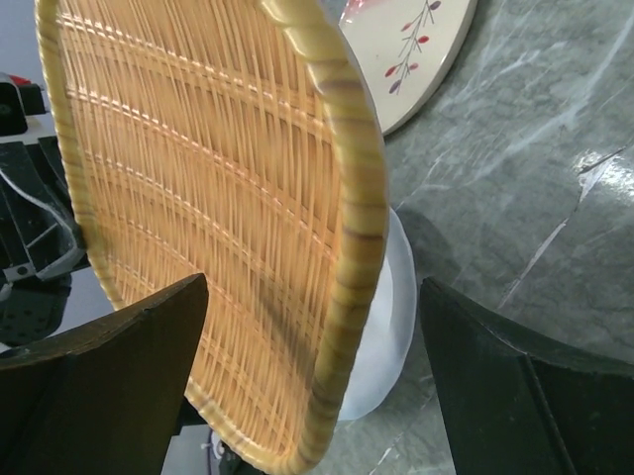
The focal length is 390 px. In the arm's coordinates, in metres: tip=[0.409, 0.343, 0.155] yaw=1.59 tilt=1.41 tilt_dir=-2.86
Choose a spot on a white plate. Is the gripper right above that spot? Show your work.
White plate: pixel (388, 332)
Where the gripper would land: (310, 283)
Gap right in the image: about -0.079 m, ignoring height (the point only appears right of the landing spot because of the viewpoint)
Gap up in the image: about 0.000 m
Image right, in the arm's axes = (cos(yaw), sin(yaw)) = (cos(1.59), sin(1.59)) = (-0.019, 1.000)
Image up, in the arm's axes = (-sin(yaw), cos(yaw)) = (-1.000, -0.019)
Move = gap right * image right + gap up * image up = -0.079 * (-0.019, 1.000) + 0.000 * (-1.000, -0.019) = (0.002, -0.079) m
Goal = tip + move = (0.409, 0.343) + (0.002, -0.079) = (0.411, 0.264) m
Length of the move = sqrt(0.002^2 + (-0.079)^2) = 0.079 m
Lined up (within 0.02 m)? 0.079 >= 0.02, so no
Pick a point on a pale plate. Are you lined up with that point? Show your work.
Pale plate: pixel (406, 42)
Where the gripper would land: (310, 283)
Gap right in the image: about -0.049 m, ignoring height (the point only appears right of the landing spot because of the viewpoint)
Gap up in the image: about 0.244 m
Image right, in the arm's axes = (cos(yaw), sin(yaw)) = (cos(1.59), sin(1.59)) = (-0.019, 1.000)
Image up, in the arm's axes = (-sin(yaw), cos(yaw)) = (-1.000, -0.019)
Move = gap right * image right + gap up * image up = -0.049 * (-0.019, 1.000) + 0.244 * (-1.000, -0.019) = (-0.243, -0.054) m
Goal = tip + move = (0.409, 0.343) + (-0.243, -0.054) = (0.166, 0.289) m
Length of the move = sqrt((-0.243)^2 + (-0.054)^2) = 0.249 m
Lined up (within 0.02 m)? 0.249 >= 0.02, so no
